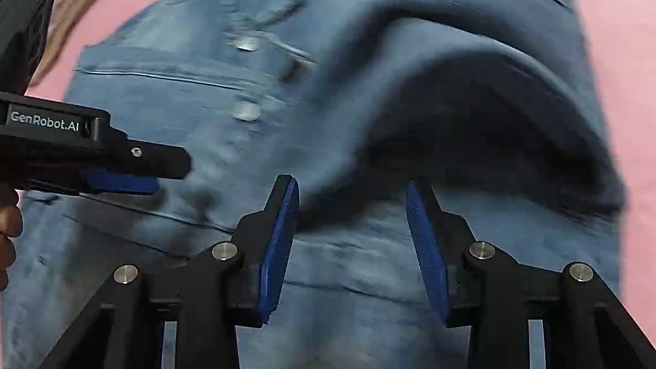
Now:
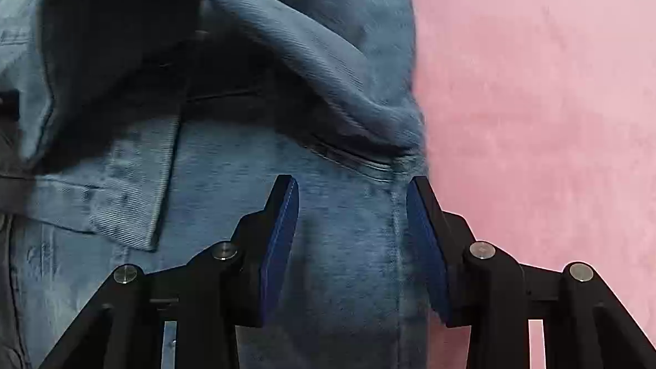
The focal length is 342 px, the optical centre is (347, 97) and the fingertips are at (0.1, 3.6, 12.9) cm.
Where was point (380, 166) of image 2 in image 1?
[604, 222]
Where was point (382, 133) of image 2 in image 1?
[606, 194]
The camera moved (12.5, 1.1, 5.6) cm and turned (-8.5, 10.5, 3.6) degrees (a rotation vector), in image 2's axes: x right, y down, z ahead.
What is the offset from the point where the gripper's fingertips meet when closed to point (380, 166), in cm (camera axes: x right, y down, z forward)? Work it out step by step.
Match in image 1: (604, 222)
Lens distortion: too large to triangulate
Estimated depth ≈ 14.4 cm
Right of the camera = (x - centre x) × depth / focal length = (380 - 347) × 14.4 / 342 = 1.4 cm
Down from the camera = (y - centre y) × depth / focal length = (166 - 97) × 14.4 / 342 = 2.9 cm
Offset = (right, down, depth) - fingertips = (1.4, 2.9, 14.4) - (0.1, 3.6, 12.9) = (1.3, -0.7, 1.5) cm
Would the fingertips close on that exact spot? no
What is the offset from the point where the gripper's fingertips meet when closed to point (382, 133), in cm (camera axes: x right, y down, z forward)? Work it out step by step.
Match in image 1: (606, 194)
Lens distortion: too large to triangulate
Estimated depth ≈ 13.7 cm
Right of the camera = (x - centre x) × depth / focal length = (382 - 347) × 13.7 / 342 = 1.4 cm
Down from the camera = (y - centre y) × depth / focal length = (133 - 97) × 13.7 / 342 = 1.4 cm
Offset = (right, down, depth) - fingertips = (1.4, 1.4, 13.7) - (0.1, 3.6, 12.9) = (1.3, -2.2, 0.8) cm
Would the fingertips close on that exact spot? no
